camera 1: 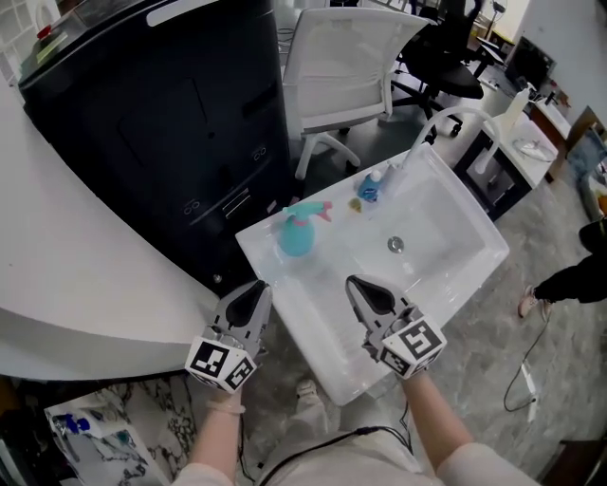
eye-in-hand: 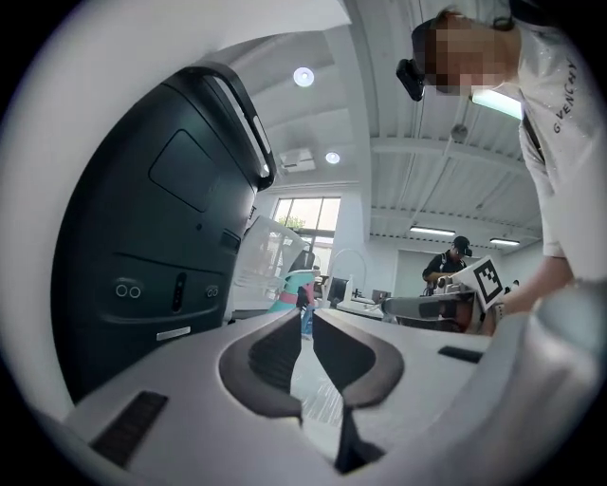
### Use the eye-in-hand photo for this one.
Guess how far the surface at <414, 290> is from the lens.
about 3.77 m

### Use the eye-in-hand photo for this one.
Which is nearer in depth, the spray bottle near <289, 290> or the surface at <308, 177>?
the spray bottle near <289, 290>

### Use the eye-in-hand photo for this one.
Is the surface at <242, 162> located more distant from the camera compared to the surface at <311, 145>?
no

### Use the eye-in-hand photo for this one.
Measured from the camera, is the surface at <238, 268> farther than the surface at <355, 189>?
no

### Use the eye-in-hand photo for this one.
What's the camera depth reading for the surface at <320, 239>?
about 5.42 m

